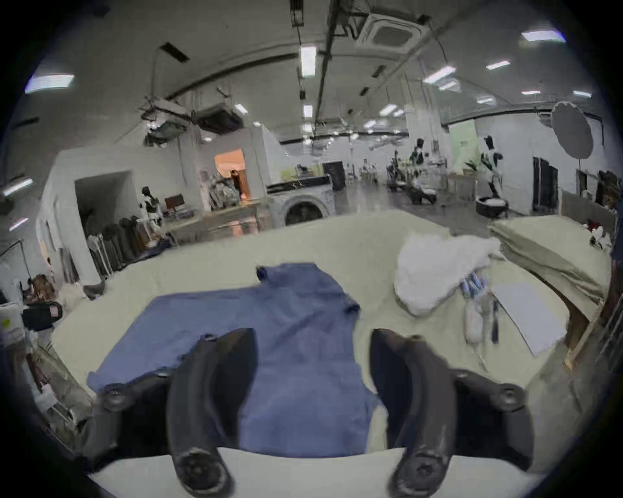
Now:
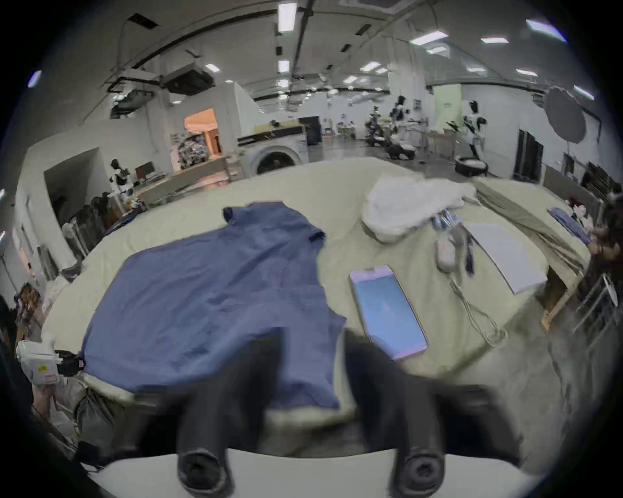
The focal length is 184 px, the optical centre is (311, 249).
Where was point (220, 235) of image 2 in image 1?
[253, 293]
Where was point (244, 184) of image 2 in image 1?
[275, 236]
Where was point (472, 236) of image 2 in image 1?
[498, 301]
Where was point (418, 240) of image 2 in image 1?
[447, 309]
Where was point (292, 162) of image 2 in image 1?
[320, 213]
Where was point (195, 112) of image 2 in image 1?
[225, 151]
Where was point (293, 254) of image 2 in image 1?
[329, 326]
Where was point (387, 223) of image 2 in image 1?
[419, 294]
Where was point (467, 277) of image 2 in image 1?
[492, 346]
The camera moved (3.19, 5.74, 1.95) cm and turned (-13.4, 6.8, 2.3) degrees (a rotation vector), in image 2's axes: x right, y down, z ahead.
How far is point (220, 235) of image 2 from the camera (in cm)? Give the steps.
Match in image 1: (253, 293)
Lens distortion: too large to triangulate
Depth ≈ 45.2 cm
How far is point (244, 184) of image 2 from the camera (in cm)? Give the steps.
Match in image 1: (275, 236)
Lens distortion: small
With the camera's turn undone = (275, 236) rotated by (13.4, -6.8, -2.3) degrees = (248, 192)
Disparity in y = 192 - 184 = 8 px, too small to triangulate
Depth ≈ 88.9 cm
